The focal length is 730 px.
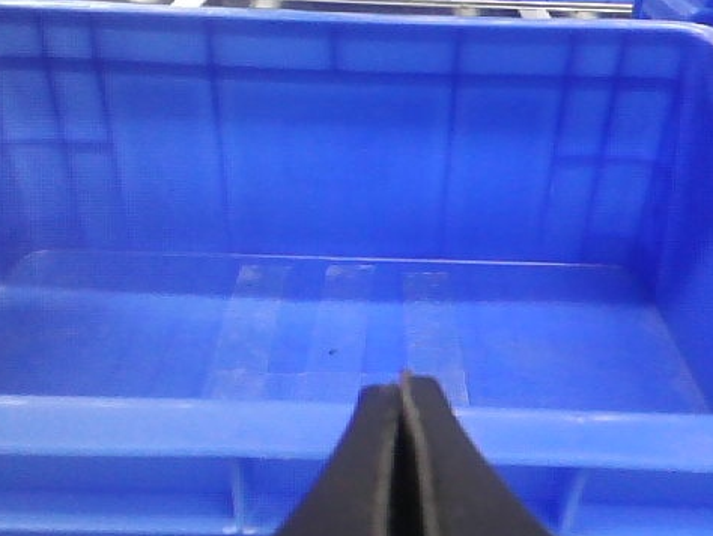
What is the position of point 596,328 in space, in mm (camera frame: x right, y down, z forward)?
(134, 34, 406)

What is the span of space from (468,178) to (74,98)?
226mm

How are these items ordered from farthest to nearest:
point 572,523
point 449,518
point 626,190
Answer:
point 626,190 > point 572,523 > point 449,518

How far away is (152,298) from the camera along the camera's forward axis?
0.430 metres

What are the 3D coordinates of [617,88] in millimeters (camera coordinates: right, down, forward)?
(143, -99, 395)

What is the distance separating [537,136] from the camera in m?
0.412

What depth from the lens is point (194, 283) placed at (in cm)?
44.3

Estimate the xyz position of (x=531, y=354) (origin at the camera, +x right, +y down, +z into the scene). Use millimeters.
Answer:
(93, 46, 389)

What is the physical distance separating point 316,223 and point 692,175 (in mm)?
215

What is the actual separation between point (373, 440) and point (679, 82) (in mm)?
364

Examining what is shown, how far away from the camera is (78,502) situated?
0.183m

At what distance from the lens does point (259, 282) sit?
443 mm

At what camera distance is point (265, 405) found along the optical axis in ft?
0.583

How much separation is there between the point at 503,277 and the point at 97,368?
23.2cm

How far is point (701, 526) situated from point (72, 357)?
0.309m

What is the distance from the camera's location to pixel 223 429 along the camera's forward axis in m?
0.173

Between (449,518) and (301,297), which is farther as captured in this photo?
(301,297)

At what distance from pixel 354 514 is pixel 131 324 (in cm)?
35.4

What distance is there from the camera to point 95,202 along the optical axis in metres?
0.450

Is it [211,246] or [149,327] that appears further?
[211,246]

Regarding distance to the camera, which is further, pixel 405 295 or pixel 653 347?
pixel 405 295

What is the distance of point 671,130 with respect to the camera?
400 millimetres

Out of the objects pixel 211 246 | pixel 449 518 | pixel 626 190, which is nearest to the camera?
pixel 449 518
